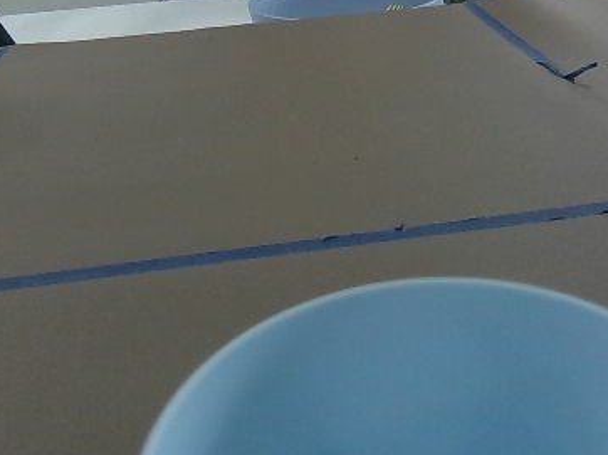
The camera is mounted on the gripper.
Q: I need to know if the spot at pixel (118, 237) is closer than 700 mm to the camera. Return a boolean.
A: True
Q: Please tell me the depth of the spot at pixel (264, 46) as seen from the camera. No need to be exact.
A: 60 cm.
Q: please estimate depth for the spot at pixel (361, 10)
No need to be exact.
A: 84 cm.
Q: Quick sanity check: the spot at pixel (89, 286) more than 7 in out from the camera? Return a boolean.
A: True
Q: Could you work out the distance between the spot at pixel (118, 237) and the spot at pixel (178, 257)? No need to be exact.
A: 4 cm.
